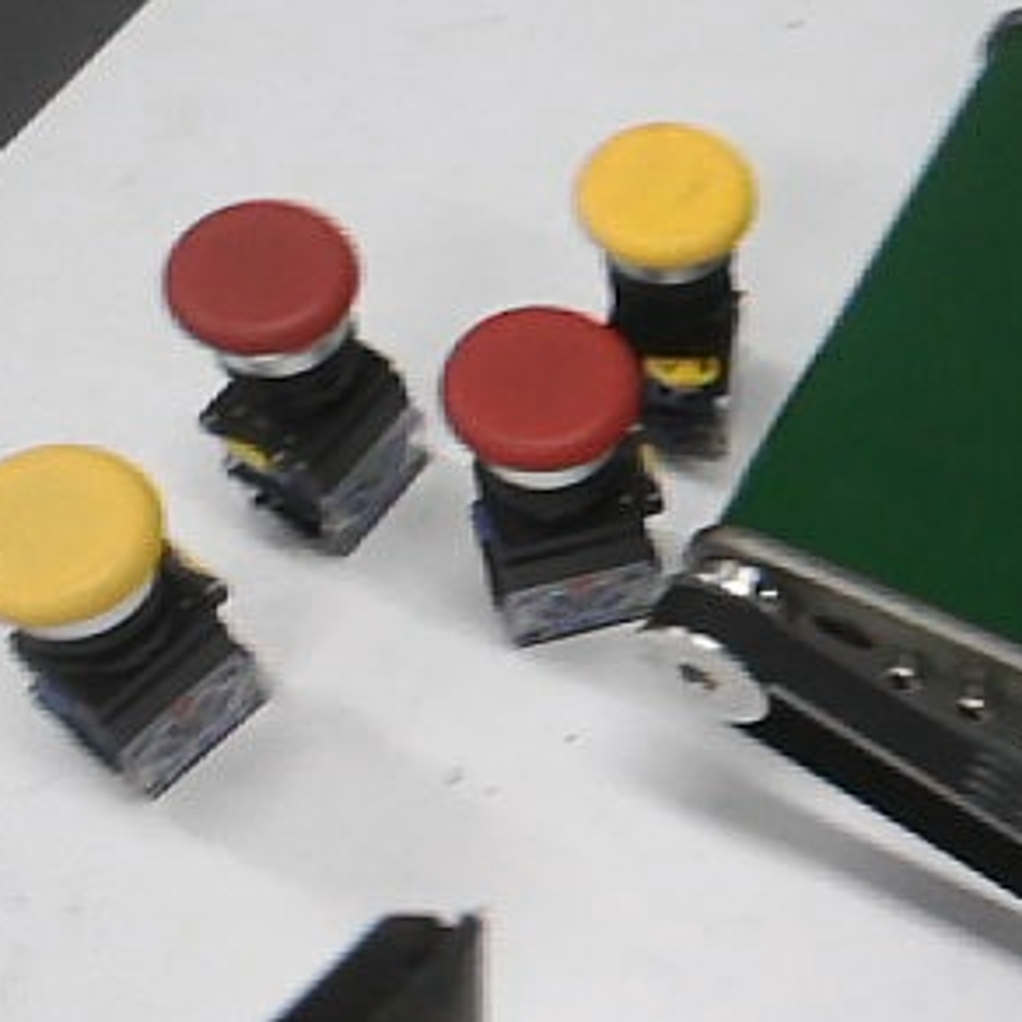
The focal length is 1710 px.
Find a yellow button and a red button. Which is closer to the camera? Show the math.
Yellow button: pixel (54, 537), depth ~ 30.6 cm
Red button: pixel (264, 274), depth ~ 33.7 cm
Depths: 30.6 < 33.7
Closer to the camera: yellow button
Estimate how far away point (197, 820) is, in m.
0.360
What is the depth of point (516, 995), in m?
0.343
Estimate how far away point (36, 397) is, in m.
0.414
